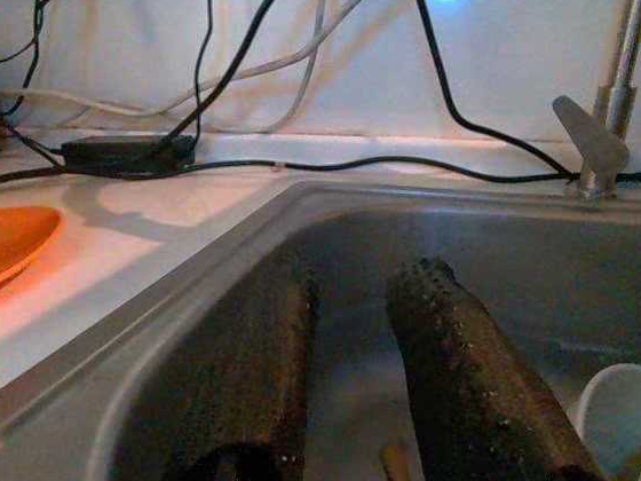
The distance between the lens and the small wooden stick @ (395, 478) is 35.0 cm.
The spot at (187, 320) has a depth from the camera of 22.6 cm.
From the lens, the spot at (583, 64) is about 41.4 cm away.
